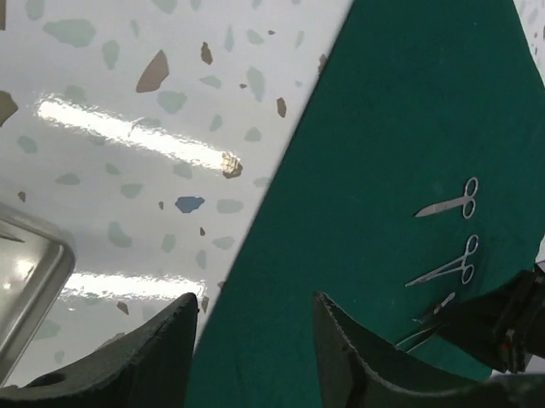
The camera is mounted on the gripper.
**Suppose the right side of the image were blacked out. Would the part of the cloth at x=429, y=100 be hidden?**
Yes

**If the camera pans right, does the scissors at x=468, y=203 leave the frame later or earlier than whatever is at the centre right now?**
Later

**To centre the scissors at x=468, y=203 in a zoomed-in view, which direction should the view window pan, left or right?**
Right

